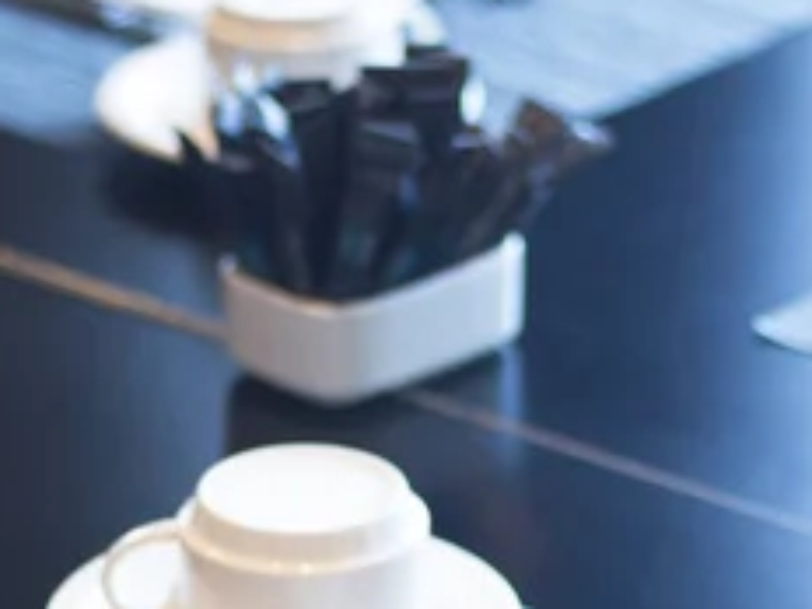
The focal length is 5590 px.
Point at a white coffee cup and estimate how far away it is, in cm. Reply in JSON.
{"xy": [285, 575], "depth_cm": 173.2}
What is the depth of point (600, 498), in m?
1.942
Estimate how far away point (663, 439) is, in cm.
199.0
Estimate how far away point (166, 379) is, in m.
2.052
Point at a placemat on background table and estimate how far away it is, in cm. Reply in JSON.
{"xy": [561, 43], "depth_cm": 236.3}
